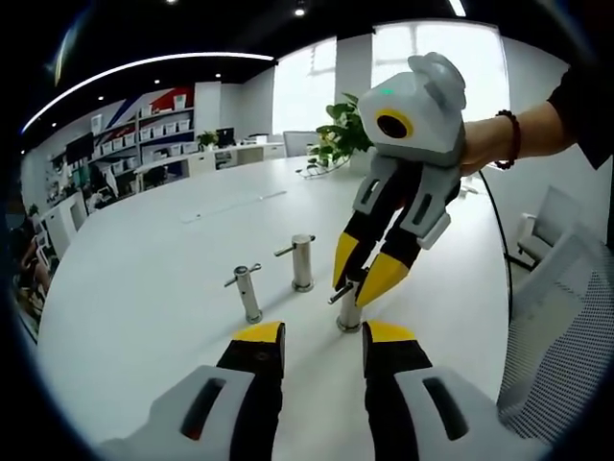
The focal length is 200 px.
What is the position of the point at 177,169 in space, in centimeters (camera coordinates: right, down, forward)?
(-280.7, -127.9, 316.2)

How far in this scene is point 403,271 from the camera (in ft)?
0.452

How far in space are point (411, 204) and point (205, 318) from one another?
22.9cm

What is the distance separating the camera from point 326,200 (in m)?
0.520

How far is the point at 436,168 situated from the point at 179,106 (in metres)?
5.661

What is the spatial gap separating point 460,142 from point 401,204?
0.257 ft

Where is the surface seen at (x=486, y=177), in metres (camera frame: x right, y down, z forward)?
(1.882, -0.639, 1.639)

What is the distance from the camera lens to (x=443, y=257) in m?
0.298

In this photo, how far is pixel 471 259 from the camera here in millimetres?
290

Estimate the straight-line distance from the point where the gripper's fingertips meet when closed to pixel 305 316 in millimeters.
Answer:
90

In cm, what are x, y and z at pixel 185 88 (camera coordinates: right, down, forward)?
(-341.7, -372.3, 334.9)

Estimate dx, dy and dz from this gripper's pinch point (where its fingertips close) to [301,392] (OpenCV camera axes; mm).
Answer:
(-17, 67, 10)

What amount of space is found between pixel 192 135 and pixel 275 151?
2.766 metres

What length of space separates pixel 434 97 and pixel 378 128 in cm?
4.9

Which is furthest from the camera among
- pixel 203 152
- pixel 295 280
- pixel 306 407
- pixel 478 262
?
pixel 203 152

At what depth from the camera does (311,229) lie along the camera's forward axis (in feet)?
1.232

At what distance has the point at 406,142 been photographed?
0.126 m

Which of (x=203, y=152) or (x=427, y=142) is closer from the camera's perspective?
(x=427, y=142)

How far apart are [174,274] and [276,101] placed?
4.683 m

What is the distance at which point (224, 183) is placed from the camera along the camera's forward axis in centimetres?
68.1

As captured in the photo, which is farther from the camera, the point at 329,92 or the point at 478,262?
the point at 329,92

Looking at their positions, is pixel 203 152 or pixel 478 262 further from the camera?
pixel 203 152

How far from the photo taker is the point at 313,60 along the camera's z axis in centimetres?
273.5

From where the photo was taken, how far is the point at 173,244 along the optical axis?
1.005 ft

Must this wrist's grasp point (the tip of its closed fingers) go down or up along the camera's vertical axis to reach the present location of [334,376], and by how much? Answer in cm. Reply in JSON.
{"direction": "down", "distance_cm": 6.0}

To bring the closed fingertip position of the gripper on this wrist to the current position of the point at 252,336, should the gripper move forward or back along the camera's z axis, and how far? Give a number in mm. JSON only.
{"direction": "back", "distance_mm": 30}

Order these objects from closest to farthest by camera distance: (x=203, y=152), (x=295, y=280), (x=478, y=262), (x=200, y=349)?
(x=200, y=349), (x=295, y=280), (x=478, y=262), (x=203, y=152)
